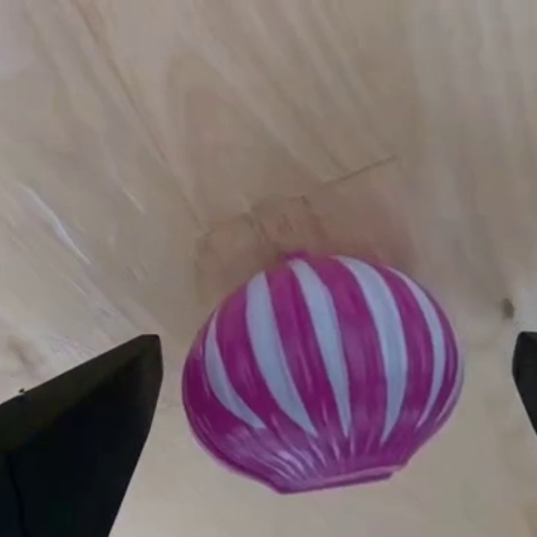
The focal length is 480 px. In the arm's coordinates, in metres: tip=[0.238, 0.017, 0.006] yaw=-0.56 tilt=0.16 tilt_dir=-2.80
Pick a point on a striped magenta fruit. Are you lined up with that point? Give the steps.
Striped magenta fruit: at (321, 372)
Going straight down, the gripper lands at: (336, 352)
Offset right in the picture ≈ -0.002 m
Offset up in the picture ≈ 0.014 m (as if seen from straight overhead; perspective puts the point's pixel below the landing spot)
Picture right, in the arm's axes = (cos(yaw), sin(yaw)) = (cos(-0.56), sin(-0.56)) = (0.847, -0.531)
Picture up, in the arm's axes = (-sin(yaw), cos(yaw)) = (0.531, 0.847)
Move = offset right · picture right + offset up · picture up = -0.002 · (0.847, -0.531) + 0.014 · (0.531, 0.847) = (0.006, 0.013) m
New position = tip + move = (0.238, 0.017) + (0.006, 0.013) = (0.244, 0.030) m
Length of the move = √(0.006² + 0.013²) = 0.014 m
Lined up (within 0.02 m)? 0.014 < 0.02, so yes
